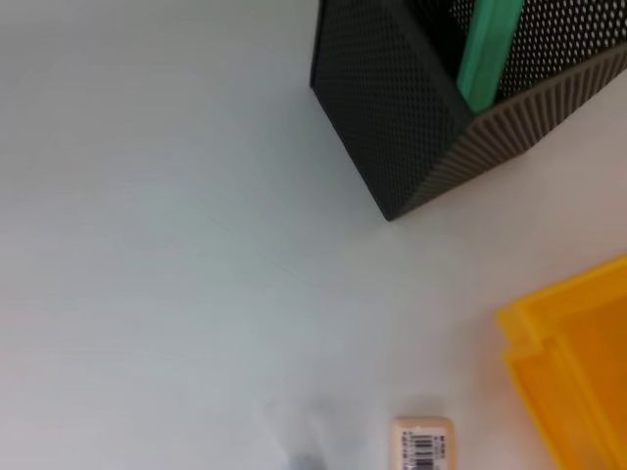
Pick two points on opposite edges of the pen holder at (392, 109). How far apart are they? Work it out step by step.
Real span ≈ 9.8 cm
Edge pixels: (323, 110), (575, 110)
Apparent span = 575 − 323 = 252 px
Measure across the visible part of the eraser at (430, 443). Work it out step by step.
Real span ≈ 2.5 cm
Edge pixels: (390, 443), (455, 443)
Apparent span = 455 − 390 = 65 px
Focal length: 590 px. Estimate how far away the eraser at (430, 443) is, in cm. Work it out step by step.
Depth = focal length × real span ÷ apparent span = 590 × 2.5 ÷ 65 = 22.7 cm
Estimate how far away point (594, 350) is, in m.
0.243
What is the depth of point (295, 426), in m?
0.227
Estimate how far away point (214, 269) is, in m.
0.237
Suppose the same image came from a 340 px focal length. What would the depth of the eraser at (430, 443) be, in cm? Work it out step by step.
Depth = focal length × real span ÷ apparent span = 340 × 2.5 ÷ 65 = 13.1 cm
